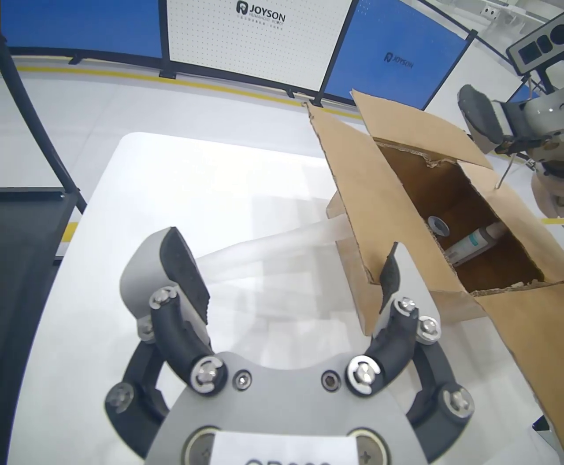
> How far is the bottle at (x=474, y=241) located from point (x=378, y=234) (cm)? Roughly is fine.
My estimate is 35 cm.
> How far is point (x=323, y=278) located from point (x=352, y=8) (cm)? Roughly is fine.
My estimate is 244 cm.
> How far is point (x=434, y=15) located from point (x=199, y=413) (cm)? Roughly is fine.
My estimate is 303 cm.
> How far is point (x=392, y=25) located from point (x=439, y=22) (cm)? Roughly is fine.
My estimate is 51 cm.
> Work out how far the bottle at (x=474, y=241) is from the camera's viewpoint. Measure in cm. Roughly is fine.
It's about 37 cm away.
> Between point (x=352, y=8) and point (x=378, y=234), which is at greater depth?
Point (x=352, y=8), it's more distant.
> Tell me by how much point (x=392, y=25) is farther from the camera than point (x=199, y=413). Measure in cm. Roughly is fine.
Point (x=392, y=25) sits 172 cm further back.
